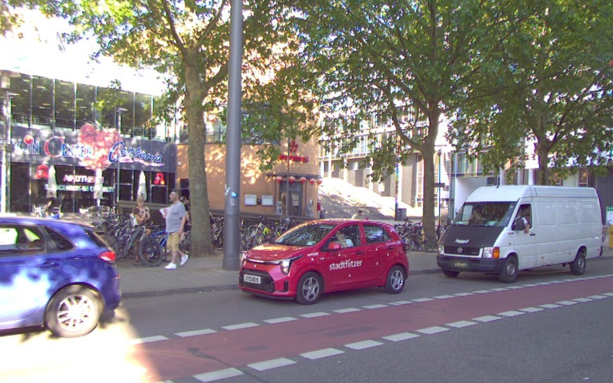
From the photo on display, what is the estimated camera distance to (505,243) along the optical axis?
12882 mm

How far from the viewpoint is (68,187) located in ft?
126

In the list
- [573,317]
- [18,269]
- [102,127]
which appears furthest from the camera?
[102,127]

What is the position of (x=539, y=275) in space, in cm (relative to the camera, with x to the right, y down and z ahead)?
(625, 218, 1410)

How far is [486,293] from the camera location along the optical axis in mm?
10579

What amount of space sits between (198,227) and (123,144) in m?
28.0

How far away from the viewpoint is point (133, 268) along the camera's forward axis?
471 inches

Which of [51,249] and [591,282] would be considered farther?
[591,282]

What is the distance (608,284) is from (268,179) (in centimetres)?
3216

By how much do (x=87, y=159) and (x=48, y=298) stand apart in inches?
1420

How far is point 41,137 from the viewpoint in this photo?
37411 mm

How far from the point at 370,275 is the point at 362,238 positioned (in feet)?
2.37

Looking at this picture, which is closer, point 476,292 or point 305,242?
point 305,242

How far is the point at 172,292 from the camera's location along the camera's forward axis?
986 cm

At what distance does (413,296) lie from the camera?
9.97 m

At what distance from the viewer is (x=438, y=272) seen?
1458 cm

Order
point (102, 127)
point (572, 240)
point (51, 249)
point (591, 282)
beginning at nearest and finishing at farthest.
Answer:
point (51, 249) → point (591, 282) → point (572, 240) → point (102, 127)

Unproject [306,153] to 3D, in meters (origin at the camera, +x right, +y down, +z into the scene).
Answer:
(-0.02, -3.05, 44.96)

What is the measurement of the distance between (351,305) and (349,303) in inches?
11.8

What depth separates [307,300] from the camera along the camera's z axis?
29.4 feet

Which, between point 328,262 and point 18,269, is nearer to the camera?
point 18,269

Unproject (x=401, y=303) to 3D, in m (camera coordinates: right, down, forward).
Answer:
(1.67, 1.89, 9.13)

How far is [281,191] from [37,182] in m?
18.3
